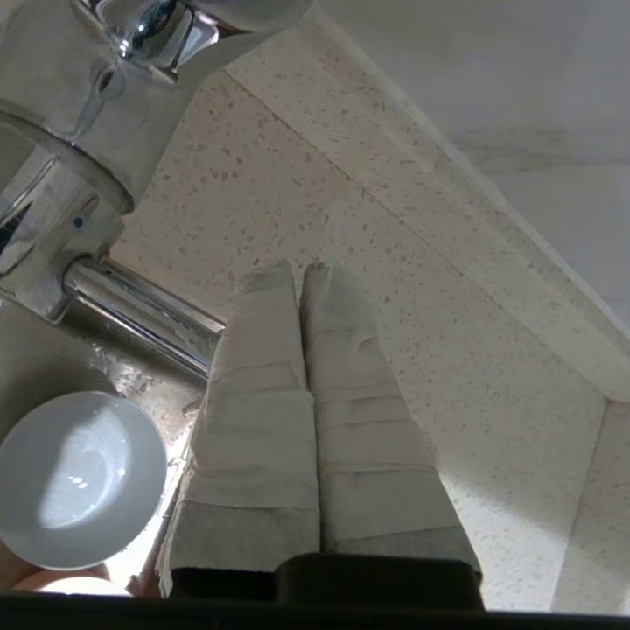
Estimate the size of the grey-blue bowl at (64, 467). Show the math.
Real size ≈ 11.5 cm
Edges: (18, 421), (134, 538)
Size in pixels = √((134 − 18)² + (538 − 421)²) = 165 px
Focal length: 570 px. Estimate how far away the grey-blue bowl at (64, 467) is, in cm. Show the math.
Distance = focal length × real size / size in pixels = 570 × 11.5 / 165 = 39.7 cm
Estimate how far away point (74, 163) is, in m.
0.125
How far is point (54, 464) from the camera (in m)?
0.380
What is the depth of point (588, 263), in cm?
26.5
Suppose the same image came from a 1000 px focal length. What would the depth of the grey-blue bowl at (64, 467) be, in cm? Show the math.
Distance = focal length × real size / size in pixels = 1000 × 11.5 / 165 = 69.7 cm
